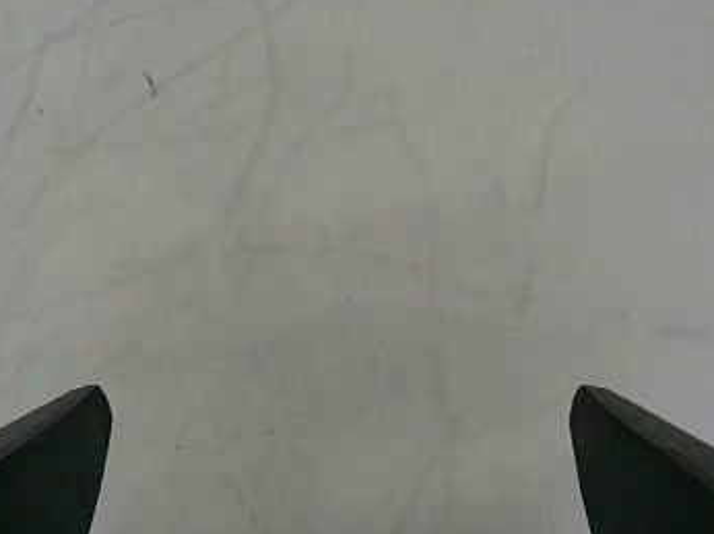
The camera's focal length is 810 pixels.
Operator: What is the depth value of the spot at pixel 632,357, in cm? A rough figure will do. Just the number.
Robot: 25
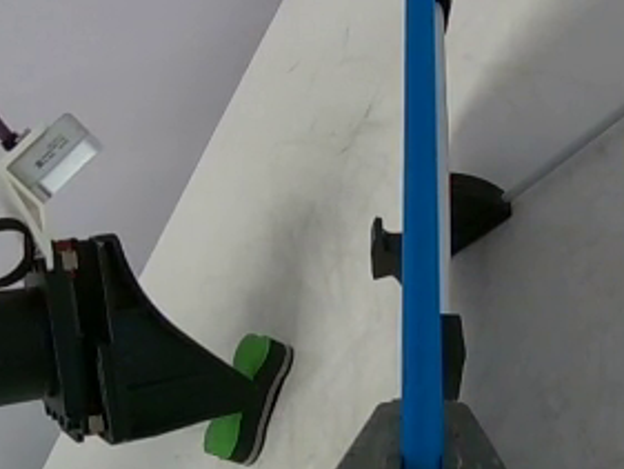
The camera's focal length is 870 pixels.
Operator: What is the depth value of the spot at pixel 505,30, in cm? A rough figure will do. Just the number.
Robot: 45
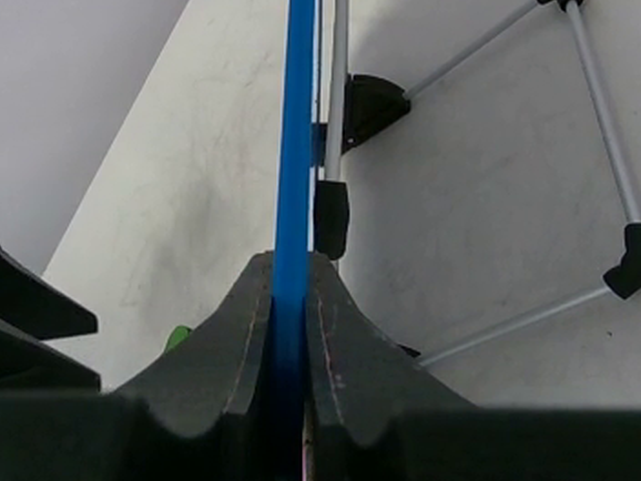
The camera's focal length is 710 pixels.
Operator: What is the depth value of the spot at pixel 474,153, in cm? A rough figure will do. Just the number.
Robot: 33
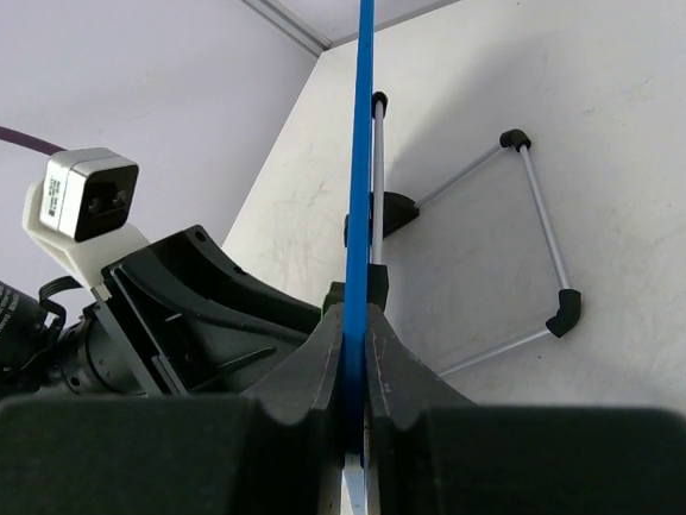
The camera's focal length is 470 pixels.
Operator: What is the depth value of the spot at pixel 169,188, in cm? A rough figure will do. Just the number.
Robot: 78
